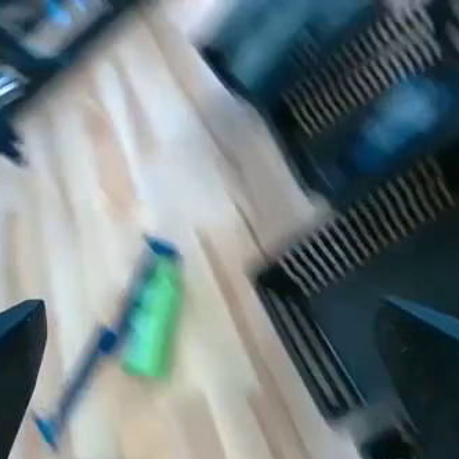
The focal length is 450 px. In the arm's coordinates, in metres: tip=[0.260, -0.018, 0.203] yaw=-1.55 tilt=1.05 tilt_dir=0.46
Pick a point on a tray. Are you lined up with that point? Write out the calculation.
Tray: pixel (458, 241)
Going straight down, the gripper lands at: (390, 421)
Error right in the picture ≈ 0.054 m
Error up in the picture ≈ 0.109 m
Picture right, in the arm's axes = (cos(yaw), sin(yaw)) = (cos(-1.55), sin(-1.55)) = (0.021, -1.000)
Picture up, in the arm's axes = (-sin(yaw), cos(yaw)) = (1.000, 0.021)
Move = error right · picture right + error up · picture up = 0.054 · (0.021, -1.000) + 0.109 · (1.000, 0.021) = (0.110, -0.052) m
New position = tip + move = (0.260, -0.018) + (0.110, -0.052) = (0.370, -0.070) m
Length of the move = √(0.110² + (-0.052)²) = 0.122 m
Lined up (within 0.02 m)? 0.122 ≥ 0.02, so no
